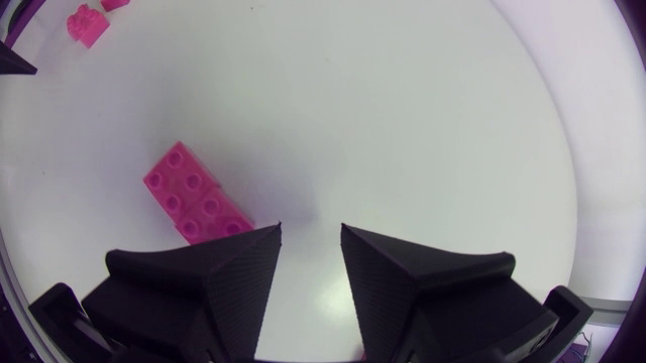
the spot at pixel (465, 33)/the large brick located at (194, 198) closer to camera ... The large brick located at (194, 198).
range to the spot at pixel (167, 120) ... 4.8 inches.
viewer distance to the spot at pixel (266, 106) ... 5.4 inches.
3D dist the large brick located at (194, 198) to the spot at pixel (344, 344) ... 5.5 inches.
Euclidean distance the spot at pixel (465, 33) to the spot at pixel (157, 34) ... 12.8 inches.
the spot at pixel (478, 112) camera range ... 7.1 inches.
